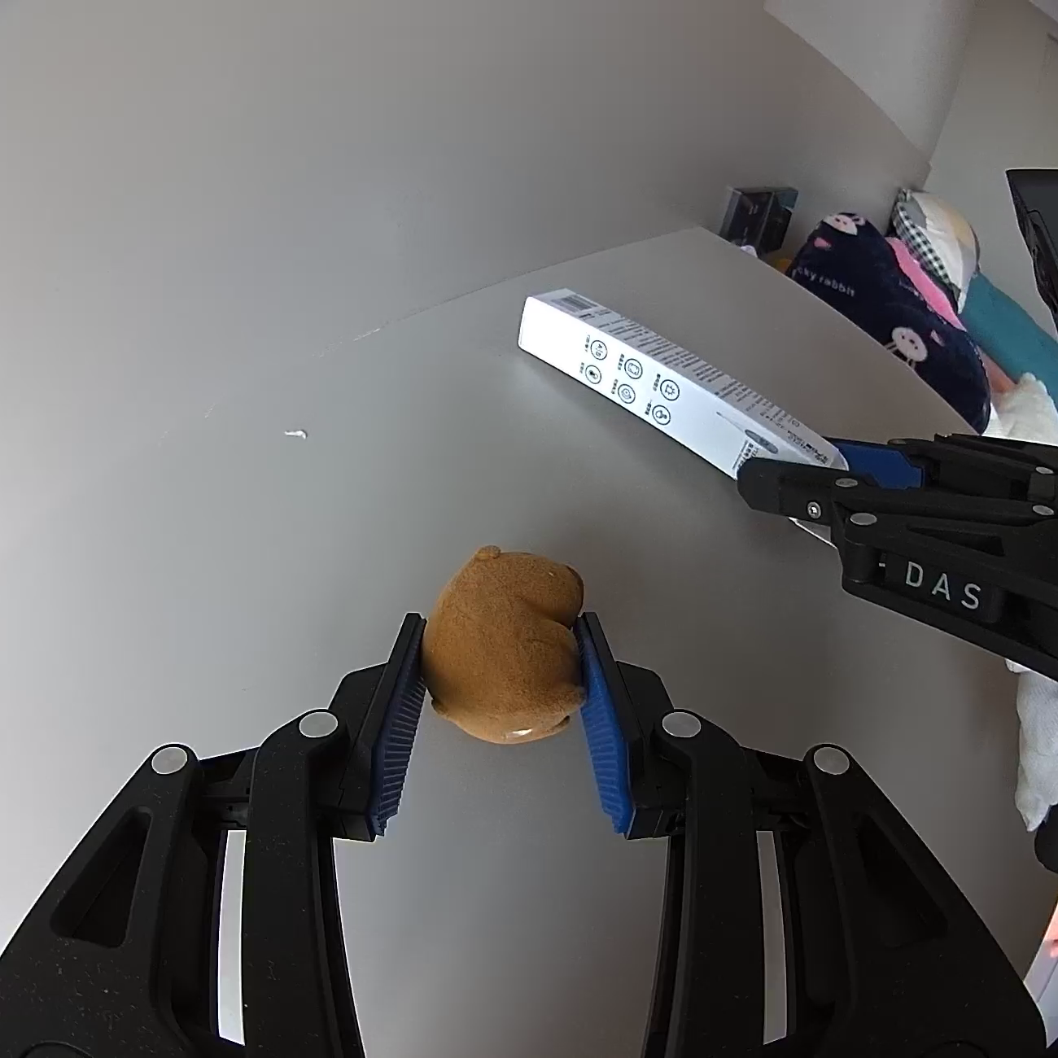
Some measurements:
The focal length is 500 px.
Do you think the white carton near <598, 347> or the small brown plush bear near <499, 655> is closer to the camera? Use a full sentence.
When the white carton near <598, 347> and the small brown plush bear near <499, 655> are compared by distance to the camera, the closer is the small brown plush bear.

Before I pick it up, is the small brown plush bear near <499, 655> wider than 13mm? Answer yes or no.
Yes.

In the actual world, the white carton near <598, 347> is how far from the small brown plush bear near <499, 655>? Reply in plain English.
Straight-line distance, the white carton near <598, 347> to the small brown plush bear near <499, 655>: 14.0cm.

